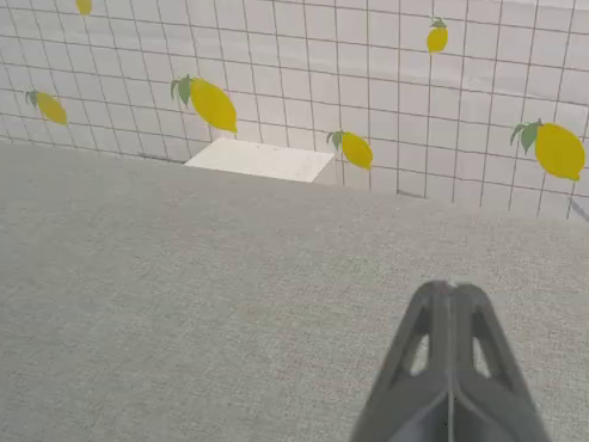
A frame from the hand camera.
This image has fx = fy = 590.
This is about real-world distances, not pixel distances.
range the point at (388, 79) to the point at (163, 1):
35.5 cm
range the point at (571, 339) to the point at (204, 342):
18.5 cm
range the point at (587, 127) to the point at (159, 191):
58.8 cm
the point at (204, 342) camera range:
30.5 cm
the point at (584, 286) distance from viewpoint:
31.4 cm
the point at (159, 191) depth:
44.7 cm
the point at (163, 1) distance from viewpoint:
93.7 cm
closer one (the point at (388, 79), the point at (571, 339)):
the point at (571, 339)
